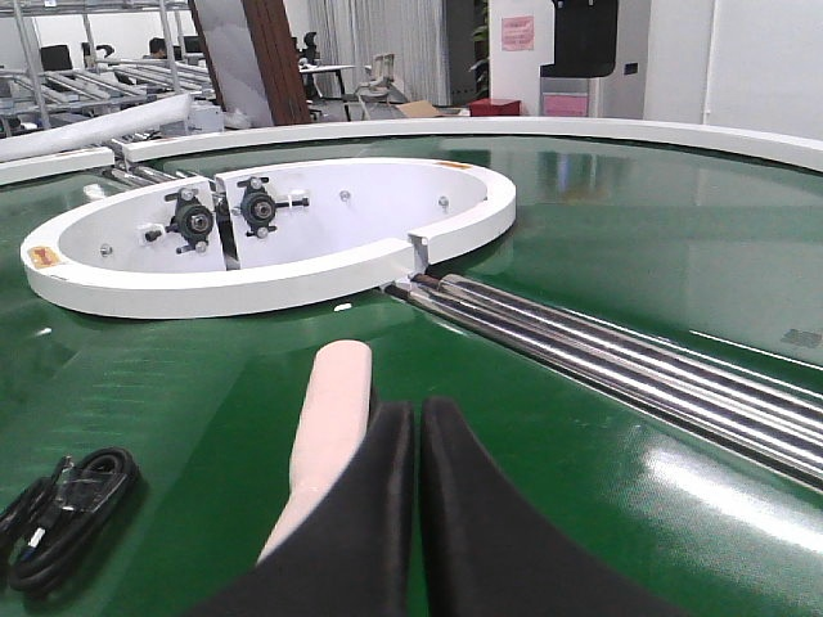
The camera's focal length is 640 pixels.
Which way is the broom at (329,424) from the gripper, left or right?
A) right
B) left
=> B
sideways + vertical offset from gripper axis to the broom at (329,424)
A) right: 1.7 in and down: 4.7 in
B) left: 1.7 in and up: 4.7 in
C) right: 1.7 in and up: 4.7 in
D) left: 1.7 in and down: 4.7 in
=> D
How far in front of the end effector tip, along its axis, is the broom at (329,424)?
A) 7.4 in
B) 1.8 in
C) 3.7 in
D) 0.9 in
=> A
